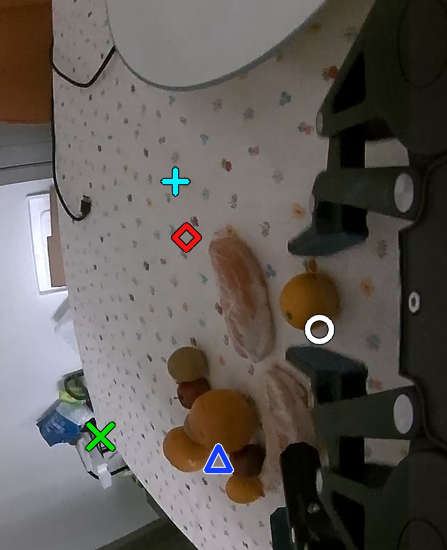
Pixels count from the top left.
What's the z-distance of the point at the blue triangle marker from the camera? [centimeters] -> 27.6
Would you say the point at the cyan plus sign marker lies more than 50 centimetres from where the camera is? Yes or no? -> No
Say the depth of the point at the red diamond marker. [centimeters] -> 24.5
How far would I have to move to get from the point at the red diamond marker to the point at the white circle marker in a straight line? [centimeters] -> 11.0
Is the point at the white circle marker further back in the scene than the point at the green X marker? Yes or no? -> No
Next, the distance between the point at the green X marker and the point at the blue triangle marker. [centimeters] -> 188.1
